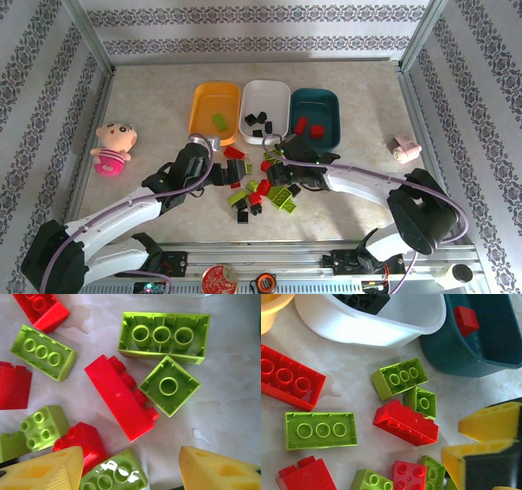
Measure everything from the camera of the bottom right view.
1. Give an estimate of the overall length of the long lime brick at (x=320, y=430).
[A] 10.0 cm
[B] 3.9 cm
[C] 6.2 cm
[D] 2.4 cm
[C]
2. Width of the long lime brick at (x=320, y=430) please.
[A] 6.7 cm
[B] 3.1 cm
[B]
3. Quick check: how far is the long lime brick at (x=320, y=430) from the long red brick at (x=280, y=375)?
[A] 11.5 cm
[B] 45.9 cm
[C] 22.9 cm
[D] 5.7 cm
[D]
